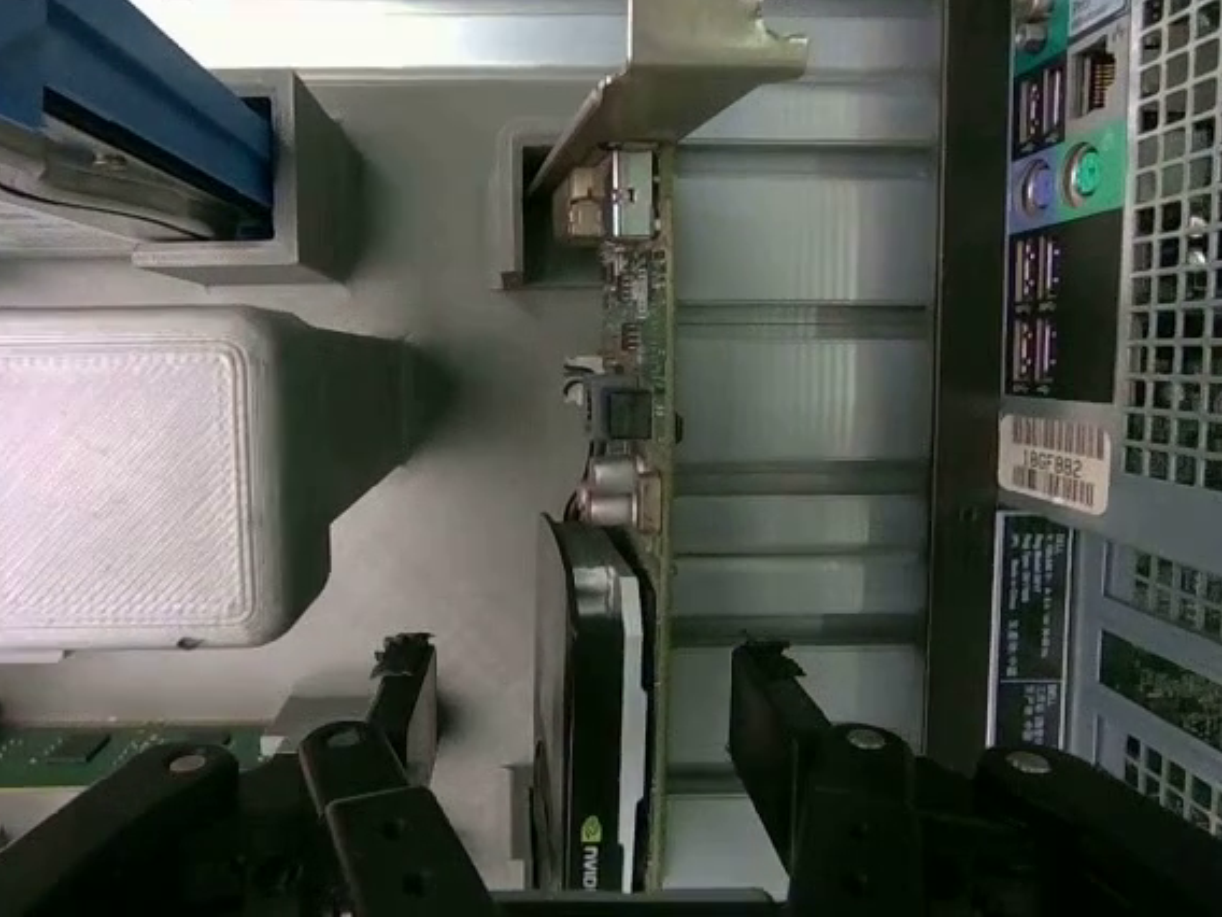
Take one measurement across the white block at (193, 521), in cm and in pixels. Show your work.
Real span ≈ 2.8 cm
Edge pixels: (193, 308), (193, 646)
Span in the image = 646 − 308 = 338 px
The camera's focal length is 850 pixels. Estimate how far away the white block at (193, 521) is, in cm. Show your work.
Distance = focal length × real span / span in the image = 850 × 2.8 / 338 = 7.0 cm
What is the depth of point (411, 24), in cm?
20.8
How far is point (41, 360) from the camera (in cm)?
6.7
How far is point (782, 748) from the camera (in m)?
0.115
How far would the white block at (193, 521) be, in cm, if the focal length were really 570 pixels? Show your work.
Distance = focal length × real span / span in the image = 570 × 2.8 / 338 = 4.7 cm
